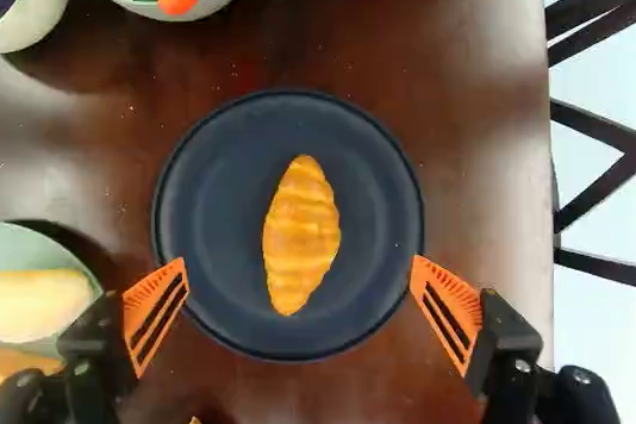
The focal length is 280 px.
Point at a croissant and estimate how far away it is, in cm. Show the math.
Pixel: (301, 228)
Edges: (301, 155), (301, 306)
Span in pixels = 306 - 155 = 151 px
Actual span ≈ 13.6 cm
Depth = focal length · actual span / span in pixels = 280 · 13.6 / 151 = 25.2 cm
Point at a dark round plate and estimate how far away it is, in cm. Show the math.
Pixel: (219, 178)
Edges: (226, 106), (355, 343)
Span in pixels = √((355 - 226)² + (343 - 106)²) = 270 px
Actual span ≈ 25.6 cm
Depth = focal length · actual span / span in pixels = 280 · 25.6 / 270 = 26.5 cm
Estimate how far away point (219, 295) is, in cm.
28.4
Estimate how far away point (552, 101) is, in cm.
44.7
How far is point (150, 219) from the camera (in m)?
0.270
